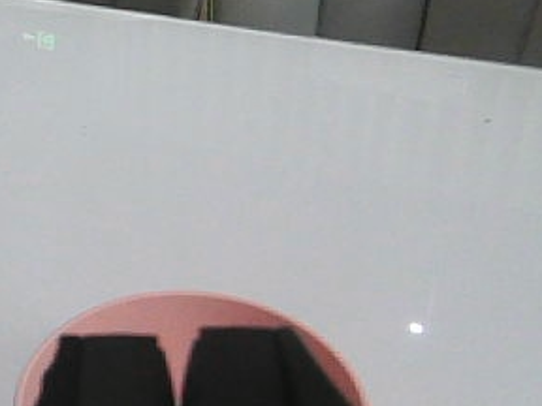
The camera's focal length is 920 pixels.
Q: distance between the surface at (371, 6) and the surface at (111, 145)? 0.575 meters.
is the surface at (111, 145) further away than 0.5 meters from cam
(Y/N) Y.
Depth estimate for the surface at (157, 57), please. 0.817 meters.
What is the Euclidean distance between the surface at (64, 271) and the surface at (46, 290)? 0.021 meters.
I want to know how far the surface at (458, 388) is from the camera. 0.479 meters.
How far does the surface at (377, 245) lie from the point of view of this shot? 0.582 meters.
